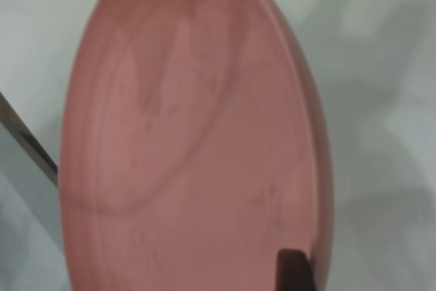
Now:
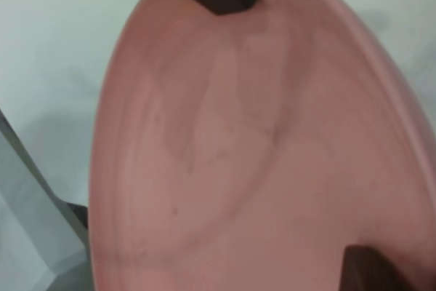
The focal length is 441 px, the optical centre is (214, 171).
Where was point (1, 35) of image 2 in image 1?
[15, 50]
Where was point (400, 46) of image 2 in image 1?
[366, 22]
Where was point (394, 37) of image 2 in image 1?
[360, 15]
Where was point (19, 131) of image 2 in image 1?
[38, 134]
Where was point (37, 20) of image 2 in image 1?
[47, 34]
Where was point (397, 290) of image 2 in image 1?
on the gripper
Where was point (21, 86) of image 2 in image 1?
[37, 95]
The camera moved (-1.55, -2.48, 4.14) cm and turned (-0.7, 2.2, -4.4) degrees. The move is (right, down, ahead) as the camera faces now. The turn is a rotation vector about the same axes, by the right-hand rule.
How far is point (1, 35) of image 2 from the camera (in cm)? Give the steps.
Same point in image 1: (15, 50)
Lens distortion: small
Corrected for the turn = (15, 50) rotated by (0.7, -2.2, 4.4) degrees = (4, 26)
Shift in y = 26 - 35 = -9 px, too small to triangulate
Estimated depth ~ 58.0 cm
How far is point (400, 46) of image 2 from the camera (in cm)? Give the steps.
Same point in image 1: (366, 22)
Lens distortion: small
Corrected for the turn = (366, 22) rotated by (0.7, -2.2, 4.4) degrees = (359, 29)
Shift in x = 359 - 400 = -41 px
Pixels from centre = 359 - 214 = 145 px
Depth = (focal length * move right - pixels from centre * move ahead) / shift = (441 * (-1.55) - 145 * 4.14) / (-41) = (-683.55 - 600.3) / (-41) = -1283.85 / (-41) = 31.3 cm
